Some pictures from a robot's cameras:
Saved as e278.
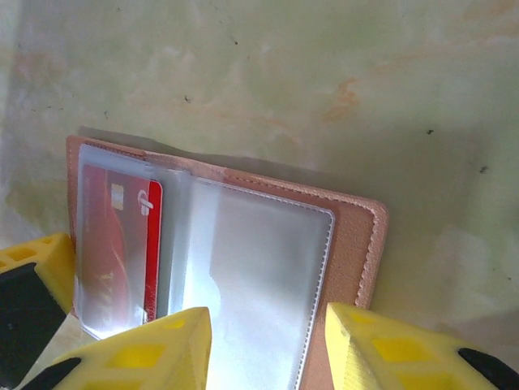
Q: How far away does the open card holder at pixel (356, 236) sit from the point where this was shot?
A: 10.2 centimeters
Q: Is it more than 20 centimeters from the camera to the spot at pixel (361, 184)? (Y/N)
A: N
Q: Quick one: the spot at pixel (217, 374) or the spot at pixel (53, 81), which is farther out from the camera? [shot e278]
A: the spot at pixel (53, 81)
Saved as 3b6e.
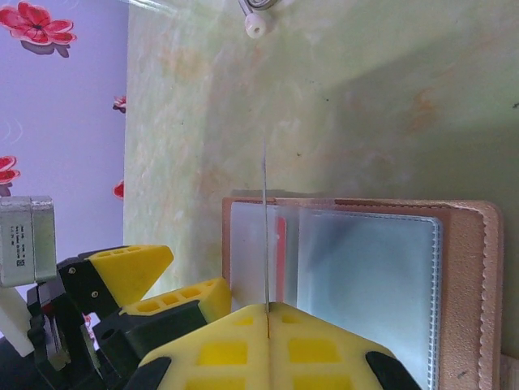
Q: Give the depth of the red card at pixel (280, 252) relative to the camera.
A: 15.9 centimeters
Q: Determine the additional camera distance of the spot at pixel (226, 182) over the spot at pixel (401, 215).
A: 12.0 centimeters
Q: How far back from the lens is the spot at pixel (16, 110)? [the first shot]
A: 19.7 centimeters
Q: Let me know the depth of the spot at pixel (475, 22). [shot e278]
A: 8.2 centimeters
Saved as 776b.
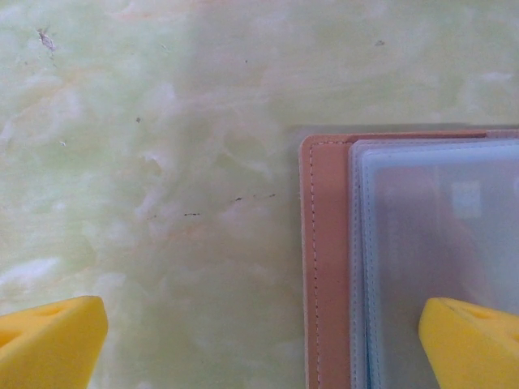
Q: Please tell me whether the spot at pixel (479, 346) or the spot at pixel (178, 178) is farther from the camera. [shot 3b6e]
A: the spot at pixel (178, 178)
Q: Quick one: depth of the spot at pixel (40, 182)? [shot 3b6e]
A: 56.5 centimeters
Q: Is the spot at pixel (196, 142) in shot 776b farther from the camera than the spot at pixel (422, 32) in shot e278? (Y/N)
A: Y
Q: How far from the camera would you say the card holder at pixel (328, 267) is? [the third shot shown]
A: 10.1 centimeters
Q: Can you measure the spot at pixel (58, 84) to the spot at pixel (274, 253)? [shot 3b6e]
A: 61.6 centimeters
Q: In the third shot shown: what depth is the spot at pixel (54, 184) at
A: 11.7 centimeters
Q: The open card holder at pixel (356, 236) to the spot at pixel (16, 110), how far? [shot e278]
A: 21.9 centimeters
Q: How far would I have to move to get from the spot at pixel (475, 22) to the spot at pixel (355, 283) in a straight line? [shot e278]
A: 8.1 centimeters
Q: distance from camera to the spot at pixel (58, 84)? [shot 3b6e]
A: 58.2 centimeters
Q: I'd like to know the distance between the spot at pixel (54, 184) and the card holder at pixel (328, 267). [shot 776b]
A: 10.2 centimeters
